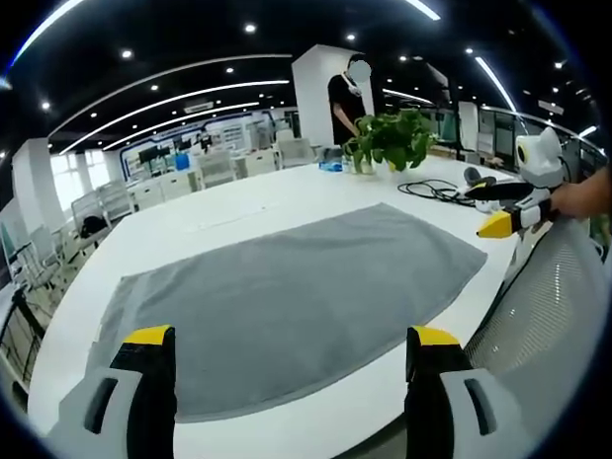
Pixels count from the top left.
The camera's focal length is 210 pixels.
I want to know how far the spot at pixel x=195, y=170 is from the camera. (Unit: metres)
About 2.461 m.
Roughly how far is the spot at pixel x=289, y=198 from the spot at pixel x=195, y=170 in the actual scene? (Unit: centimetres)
About 239.1 cm.
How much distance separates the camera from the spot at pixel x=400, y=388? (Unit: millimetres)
About 141 mm.
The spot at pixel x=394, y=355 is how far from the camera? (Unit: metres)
About 0.178 m.
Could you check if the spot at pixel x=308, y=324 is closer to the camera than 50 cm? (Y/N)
Y.
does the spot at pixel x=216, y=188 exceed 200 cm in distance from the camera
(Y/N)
N.
